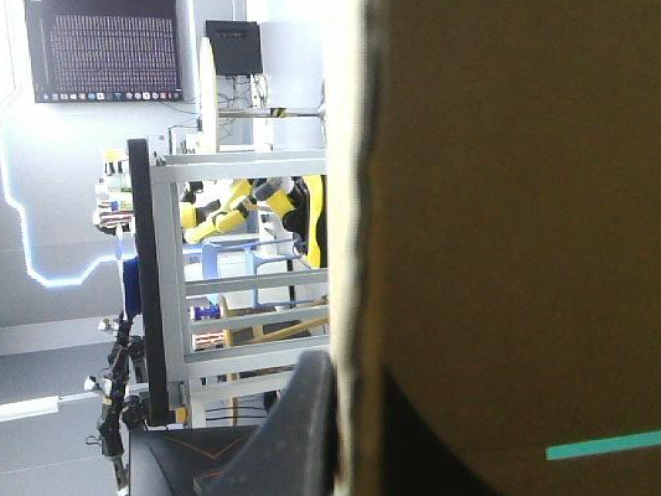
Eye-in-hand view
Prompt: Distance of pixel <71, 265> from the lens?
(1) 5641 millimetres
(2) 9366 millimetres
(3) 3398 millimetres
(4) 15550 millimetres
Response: 1

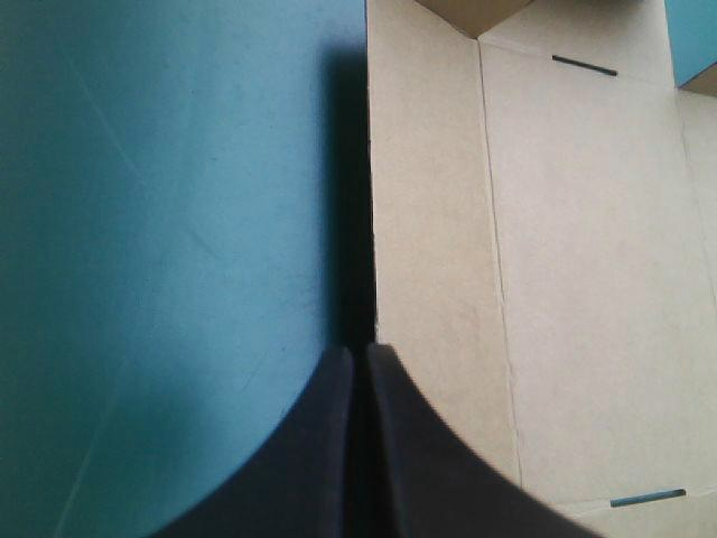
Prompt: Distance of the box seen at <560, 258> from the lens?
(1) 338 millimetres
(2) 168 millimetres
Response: 1

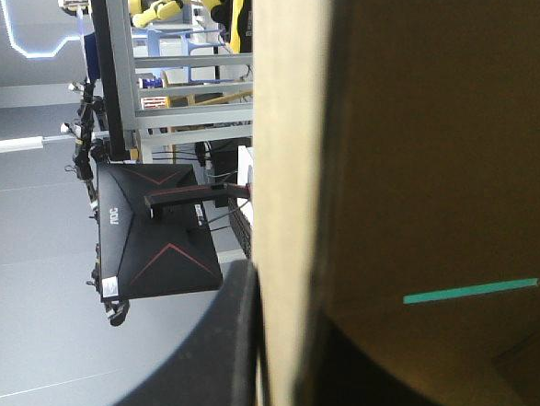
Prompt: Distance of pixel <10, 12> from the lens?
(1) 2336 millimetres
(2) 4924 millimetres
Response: 2

